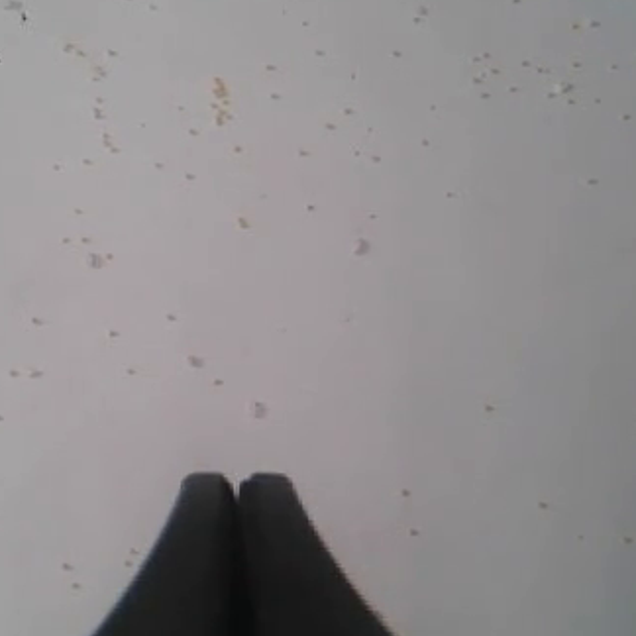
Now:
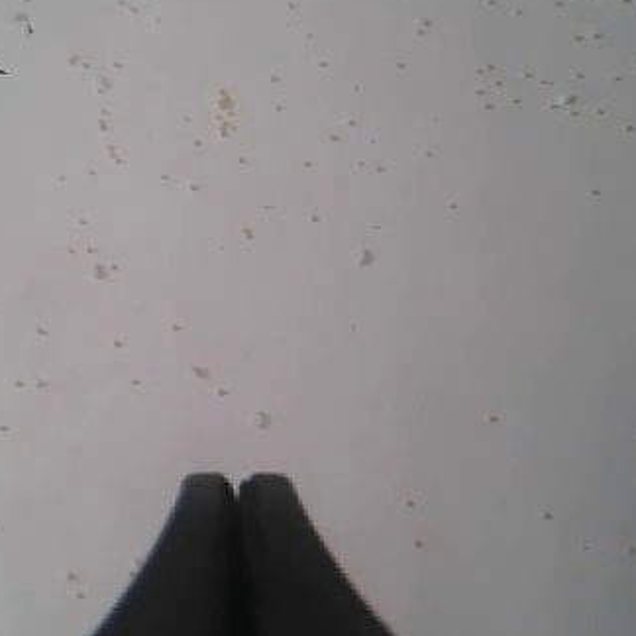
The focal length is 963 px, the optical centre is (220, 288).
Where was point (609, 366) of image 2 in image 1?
[605, 355]
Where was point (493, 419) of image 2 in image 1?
[489, 408]
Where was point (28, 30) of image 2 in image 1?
[22, 18]
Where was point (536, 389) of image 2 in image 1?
[532, 379]
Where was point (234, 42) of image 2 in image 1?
[229, 30]
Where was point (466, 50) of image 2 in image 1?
[462, 38]
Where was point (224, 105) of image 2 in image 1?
[219, 93]
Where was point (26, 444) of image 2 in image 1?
[21, 434]
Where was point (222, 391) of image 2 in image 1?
[218, 381]
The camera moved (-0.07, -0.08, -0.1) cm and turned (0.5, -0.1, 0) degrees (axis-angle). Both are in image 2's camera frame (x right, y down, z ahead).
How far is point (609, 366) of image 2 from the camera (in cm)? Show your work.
In image 1: (605, 355)
Lens distortion: small
Without the rotation = (605, 355) rotated by (-0.5, 0.1, 0) degrees = (607, 363)
Shift in y = 363 - 366 = -3 px, too small to triangulate
Estimated depth ≈ 29.3 cm
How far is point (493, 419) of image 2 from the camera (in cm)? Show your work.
In image 1: (489, 408)
Lens distortion: small
Without the rotation = (489, 408) rotated by (-0.5, 0.1, 0) degrees = (491, 417)
Shift in x = 491 - 493 = -2 px, too small to triangulate
Estimated depth ≈ 28.8 cm
